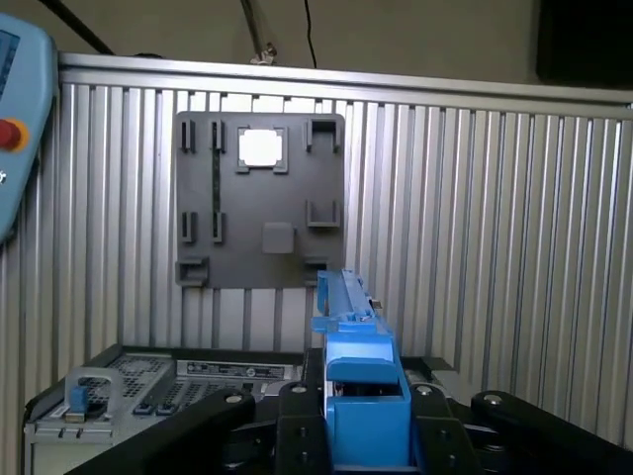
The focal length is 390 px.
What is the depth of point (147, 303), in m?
0.48
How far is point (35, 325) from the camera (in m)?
0.47
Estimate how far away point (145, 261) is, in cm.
48.3
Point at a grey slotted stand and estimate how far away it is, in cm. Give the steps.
Pixel: (260, 177)
Opposite edges: (259, 114), (259, 287)
Apparent size = 287 − 114 = 173 px
Actual size ≈ 21.3 cm
Distance = focal length × actual size / apparent size = 390 × 21.3 / 173 = 48.0 cm
